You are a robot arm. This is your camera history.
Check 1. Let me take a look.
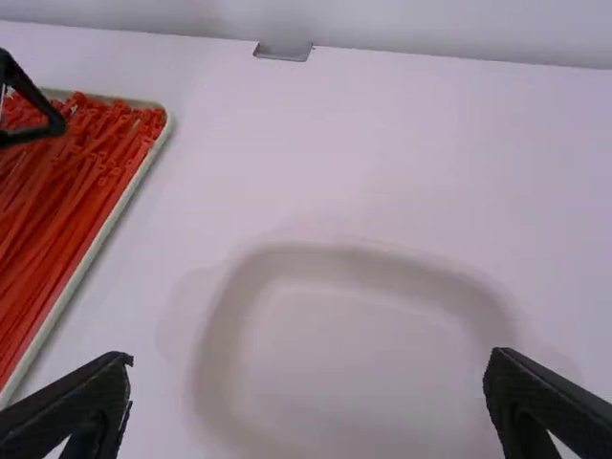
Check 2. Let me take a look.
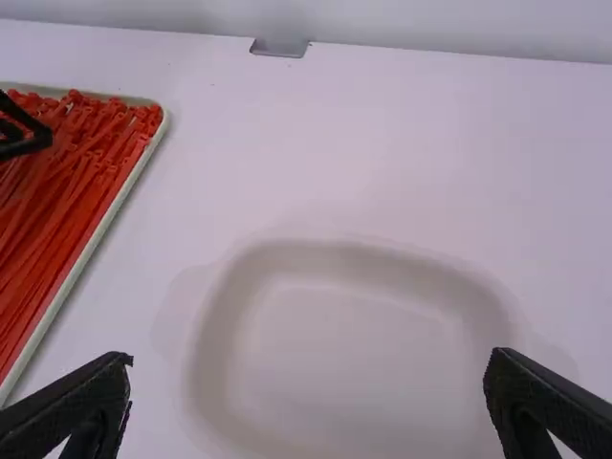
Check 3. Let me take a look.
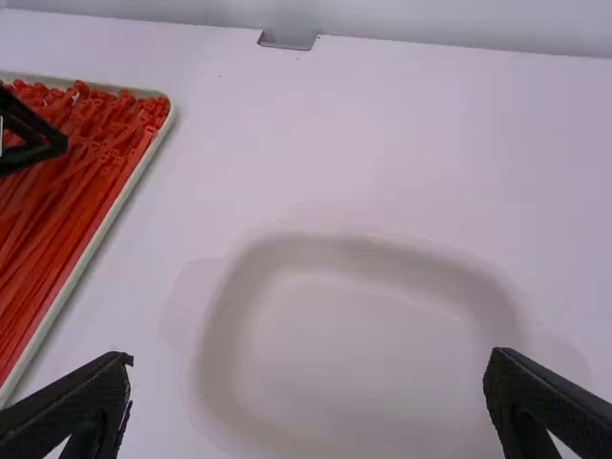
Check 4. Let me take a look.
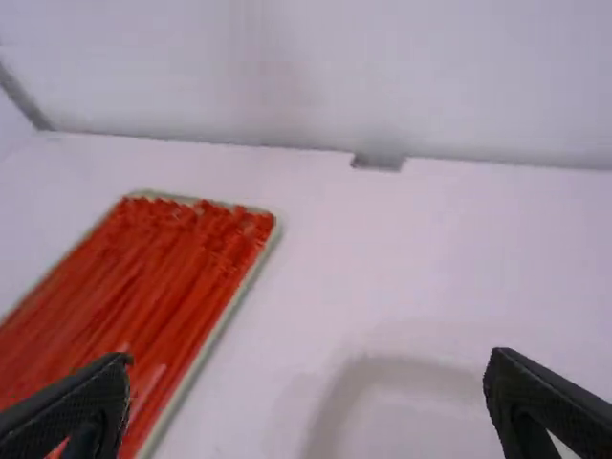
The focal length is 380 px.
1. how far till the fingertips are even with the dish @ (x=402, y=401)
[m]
0.127 m along the approach axis.
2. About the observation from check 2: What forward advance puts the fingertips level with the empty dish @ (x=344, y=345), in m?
0.123 m.
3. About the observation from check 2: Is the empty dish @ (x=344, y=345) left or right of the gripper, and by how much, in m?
Should be 0.024 m right.
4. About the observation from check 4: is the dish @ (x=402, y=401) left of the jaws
No.
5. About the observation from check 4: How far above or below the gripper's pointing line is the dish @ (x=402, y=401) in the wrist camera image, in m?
0.162 m down.
